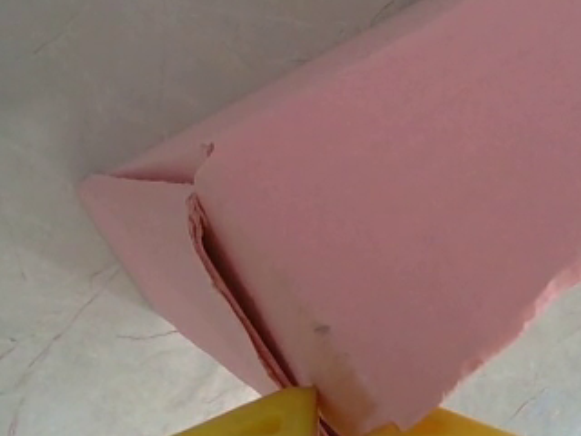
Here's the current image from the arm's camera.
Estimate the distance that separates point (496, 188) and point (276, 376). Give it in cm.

Looks like 3.8 centimetres.

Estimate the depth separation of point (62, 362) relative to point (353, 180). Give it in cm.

About 9.5 centimetres.

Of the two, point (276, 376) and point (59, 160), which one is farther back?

Point (59, 160) is deeper.

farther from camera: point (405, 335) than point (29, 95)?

No

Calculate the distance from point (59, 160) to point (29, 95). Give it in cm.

Roughly 1.7 centimetres in a straight line.

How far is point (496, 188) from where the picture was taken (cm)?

The camera is 8.8 centimetres from point (496, 188).

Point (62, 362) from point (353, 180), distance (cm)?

About 12.1 centimetres.

